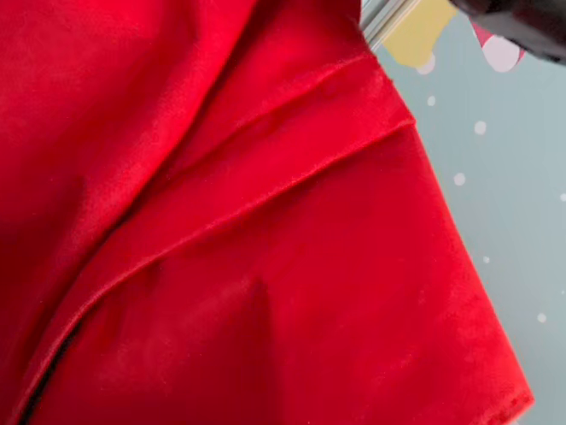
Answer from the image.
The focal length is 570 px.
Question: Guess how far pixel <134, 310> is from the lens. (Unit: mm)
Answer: Its depth is about 136 millimeters.

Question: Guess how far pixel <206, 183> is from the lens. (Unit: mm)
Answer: Approximately 135 millimeters.

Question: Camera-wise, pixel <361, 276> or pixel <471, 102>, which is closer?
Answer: Pixel <361, 276> is in front.

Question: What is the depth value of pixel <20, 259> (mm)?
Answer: I'd say 145 millimeters.

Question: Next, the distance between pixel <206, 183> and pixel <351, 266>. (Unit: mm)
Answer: I'd say 38 millimeters.

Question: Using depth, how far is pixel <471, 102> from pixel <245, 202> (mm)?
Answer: The distance is about 648 millimeters.

